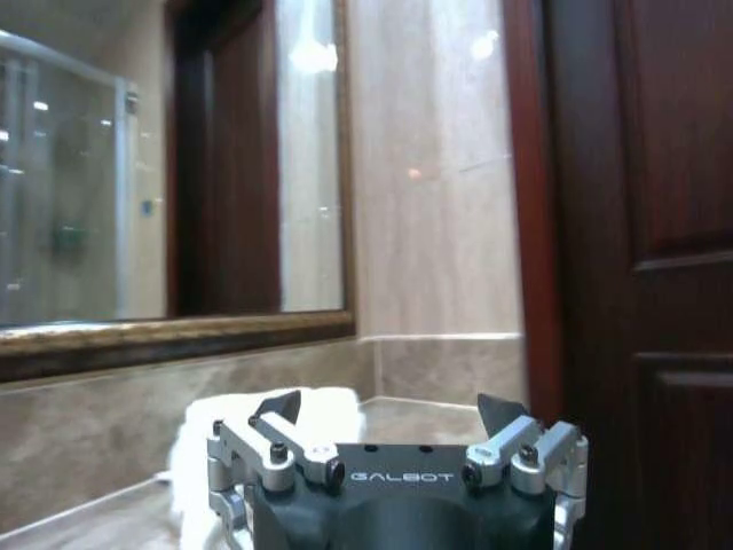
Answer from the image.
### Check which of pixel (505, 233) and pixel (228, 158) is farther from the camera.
Pixel (228, 158).

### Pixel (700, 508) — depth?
26.6 inches.

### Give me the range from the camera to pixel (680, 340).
27.3 inches.

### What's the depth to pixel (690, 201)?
27.1 inches.

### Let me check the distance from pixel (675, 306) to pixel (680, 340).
1.9 inches.

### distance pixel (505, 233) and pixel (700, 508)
20.0 inches.

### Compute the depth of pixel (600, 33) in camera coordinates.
30.7 inches.

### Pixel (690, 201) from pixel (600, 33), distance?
12.3 inches.

